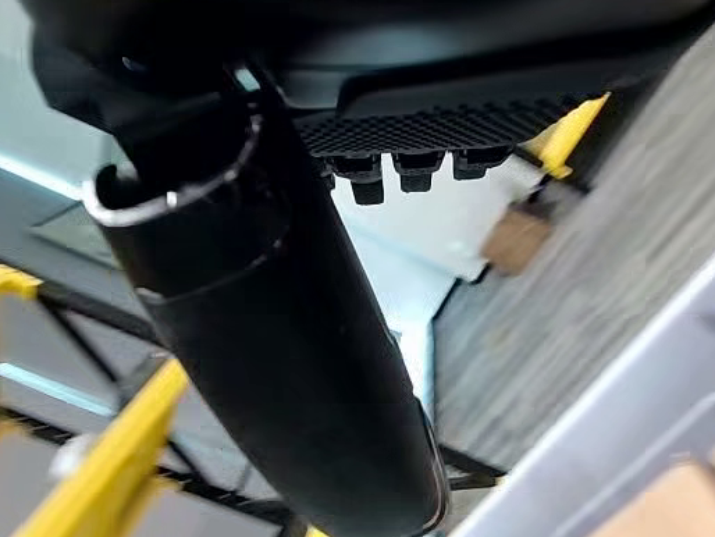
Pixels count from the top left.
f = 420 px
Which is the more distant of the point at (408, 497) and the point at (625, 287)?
The point at (625, 287).
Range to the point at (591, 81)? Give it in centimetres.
5.3 cm.
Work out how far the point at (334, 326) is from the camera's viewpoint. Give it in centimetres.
6.1 cm.
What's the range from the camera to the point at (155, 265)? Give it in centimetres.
5.3 cm.
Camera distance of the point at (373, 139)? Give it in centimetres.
6.9 cm.
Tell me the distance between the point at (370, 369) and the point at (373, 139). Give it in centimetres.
3.6 cm.
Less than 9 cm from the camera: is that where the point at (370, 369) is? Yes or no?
Yes.
